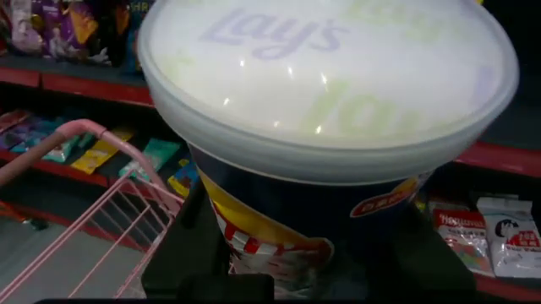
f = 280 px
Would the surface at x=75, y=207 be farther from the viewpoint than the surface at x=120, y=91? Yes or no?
yes
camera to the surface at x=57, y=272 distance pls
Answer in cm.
~128.9 centimeters
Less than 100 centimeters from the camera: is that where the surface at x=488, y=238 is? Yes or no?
yes
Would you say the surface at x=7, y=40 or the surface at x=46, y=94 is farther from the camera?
the surface at x=46, y=94
